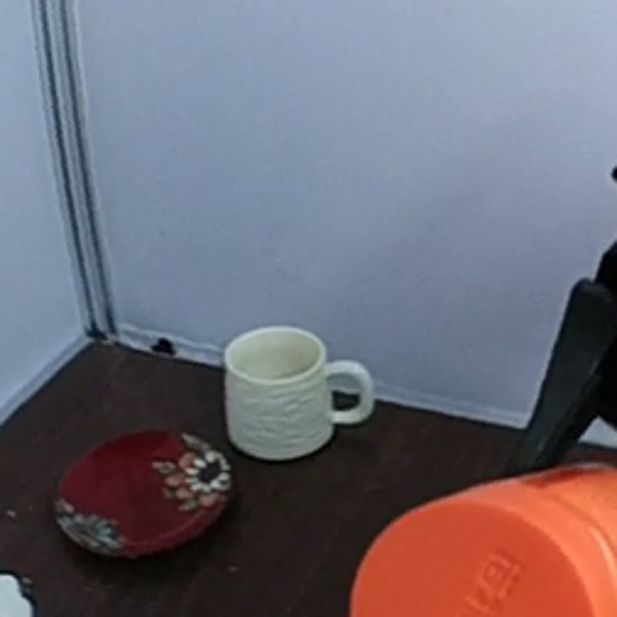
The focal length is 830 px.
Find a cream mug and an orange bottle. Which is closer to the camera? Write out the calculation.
Cream mug: at (282, 415), depth ≈ 70.4 cm
Orange bottle: at (505, 598), depth ≈ 14.7 cm
Depths: 14.7 < 70.4
Closer: orange bottle
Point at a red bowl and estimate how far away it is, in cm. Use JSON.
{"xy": [145, 493], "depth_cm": 67.9}
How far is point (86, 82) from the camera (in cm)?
79.0
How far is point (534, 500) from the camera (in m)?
0.156
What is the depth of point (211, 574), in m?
0.620
